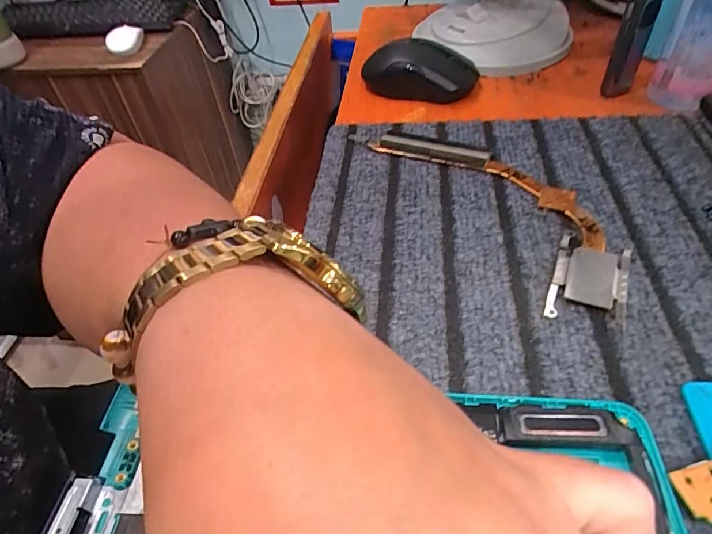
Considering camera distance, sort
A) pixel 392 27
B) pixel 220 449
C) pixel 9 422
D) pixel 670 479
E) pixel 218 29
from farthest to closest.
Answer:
pixel 218 29
pixel 392 27
pixel 9 422
pixel 670 479
pixel 220 449

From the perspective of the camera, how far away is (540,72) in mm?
422

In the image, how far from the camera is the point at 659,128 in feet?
1.106

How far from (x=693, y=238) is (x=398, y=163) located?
186 millimetres

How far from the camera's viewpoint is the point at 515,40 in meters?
0.423

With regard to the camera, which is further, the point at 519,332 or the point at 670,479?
the point at 519,332

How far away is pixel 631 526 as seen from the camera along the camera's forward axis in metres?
0.115

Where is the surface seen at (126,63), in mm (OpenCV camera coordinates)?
(-450, -400, 897)

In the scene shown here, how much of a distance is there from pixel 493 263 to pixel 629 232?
0.279 feet

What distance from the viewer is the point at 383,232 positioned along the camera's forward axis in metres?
0.284

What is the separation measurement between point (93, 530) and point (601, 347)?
231mm

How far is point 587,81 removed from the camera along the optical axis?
40.6 centimetres

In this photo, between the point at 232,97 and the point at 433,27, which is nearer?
the point at 433,27

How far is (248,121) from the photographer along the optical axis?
4.676 feet

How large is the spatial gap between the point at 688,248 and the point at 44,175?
1.137 feet

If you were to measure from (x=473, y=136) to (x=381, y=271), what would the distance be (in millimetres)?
157

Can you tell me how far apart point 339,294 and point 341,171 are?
213 mm

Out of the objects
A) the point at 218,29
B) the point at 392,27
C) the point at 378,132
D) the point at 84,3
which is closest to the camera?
the point at 378,132

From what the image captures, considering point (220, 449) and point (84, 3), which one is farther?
point (84, 3)

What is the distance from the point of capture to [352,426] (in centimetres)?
9.4

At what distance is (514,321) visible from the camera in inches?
9.08

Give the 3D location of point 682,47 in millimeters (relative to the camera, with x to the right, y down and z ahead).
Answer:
(240, -162, 337)

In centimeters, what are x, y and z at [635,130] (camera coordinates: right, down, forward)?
(20.7, -10.1, 33.9)
